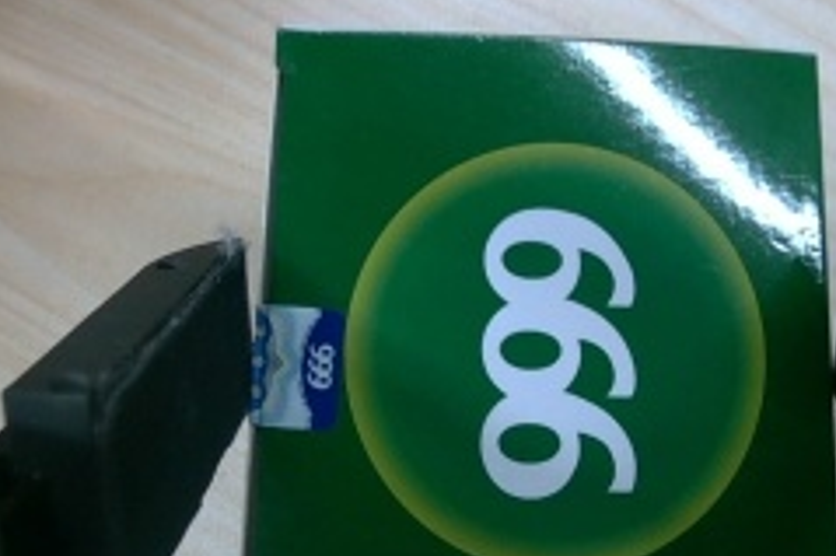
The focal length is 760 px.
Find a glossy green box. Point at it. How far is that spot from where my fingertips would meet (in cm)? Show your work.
Where the fingertips would meet: at (534, 271), depth ~ 11.2 cm
Glossy green box: at (543, 194), depth ~ 9.9 cm
Ahead = object depth - fingertip depth = 9.9 - 11.2 = -1.3 cm
Right of the fingertips ~ 0.0 cm
Down from the fingertips ~ -1.1 cm
Total distance = sqrt(ahead**2 + right**2 + down**2) = sqrt((-1.3)**2 + 0.0**2 + (-1.1)**2) = 1.7 cm
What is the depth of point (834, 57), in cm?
18.6
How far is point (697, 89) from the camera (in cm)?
10.2
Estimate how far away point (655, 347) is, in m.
0.096
